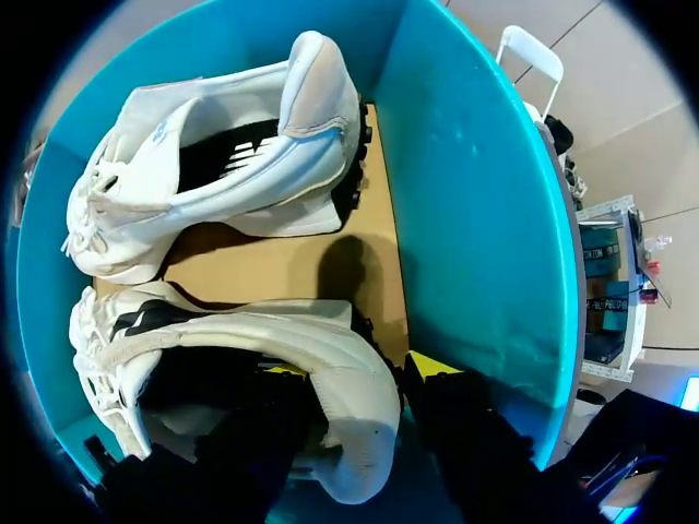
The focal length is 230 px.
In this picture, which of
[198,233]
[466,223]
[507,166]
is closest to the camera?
[507,166]

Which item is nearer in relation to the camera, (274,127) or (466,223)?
(466,223)

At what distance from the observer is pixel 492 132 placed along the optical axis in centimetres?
6.3

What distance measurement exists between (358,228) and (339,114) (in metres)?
0.103

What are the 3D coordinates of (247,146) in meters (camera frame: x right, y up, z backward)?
(-0.078, 0.081, -0.123)

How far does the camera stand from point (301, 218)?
0.144m

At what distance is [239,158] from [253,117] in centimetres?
3.0

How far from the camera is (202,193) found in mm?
74

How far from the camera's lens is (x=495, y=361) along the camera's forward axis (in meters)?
0.078

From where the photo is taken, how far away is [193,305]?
0.141 metres

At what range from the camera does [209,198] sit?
3.02 inches

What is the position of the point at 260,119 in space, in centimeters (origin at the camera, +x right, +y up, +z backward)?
(-6.9, 9.9, -11.8)

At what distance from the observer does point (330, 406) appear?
6.6 cm

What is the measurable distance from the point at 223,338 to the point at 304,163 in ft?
0.256

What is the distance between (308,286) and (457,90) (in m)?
0.154

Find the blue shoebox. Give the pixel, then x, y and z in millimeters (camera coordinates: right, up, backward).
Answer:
(481, 218), at (46, 20, -81)

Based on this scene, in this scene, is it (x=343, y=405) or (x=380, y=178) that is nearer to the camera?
(x=343, y=405)

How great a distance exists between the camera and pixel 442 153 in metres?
0.098
